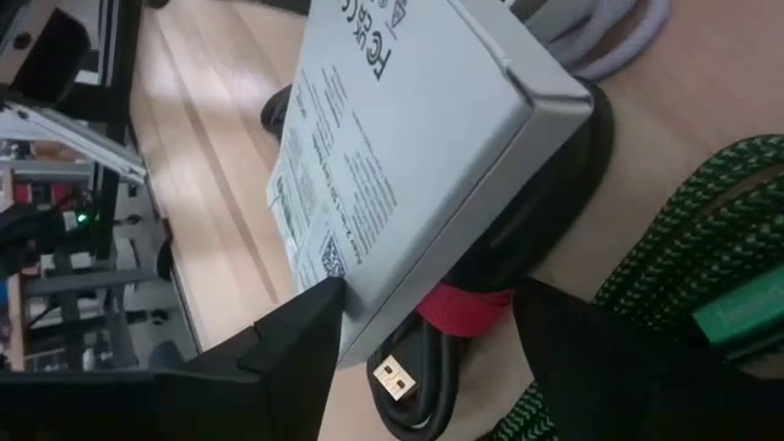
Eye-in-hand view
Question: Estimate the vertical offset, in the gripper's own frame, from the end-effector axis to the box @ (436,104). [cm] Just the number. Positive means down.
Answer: -5.1

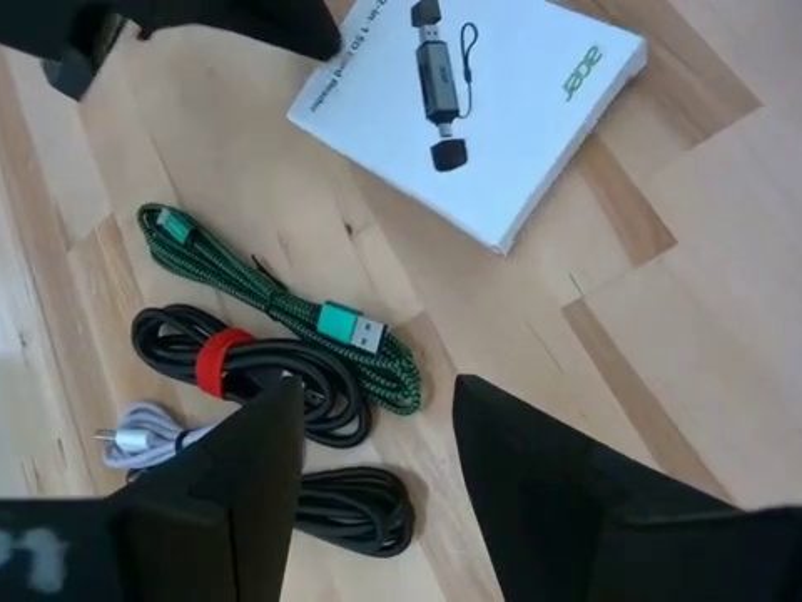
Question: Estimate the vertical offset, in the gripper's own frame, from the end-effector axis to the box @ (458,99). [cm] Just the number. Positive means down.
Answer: -5.9

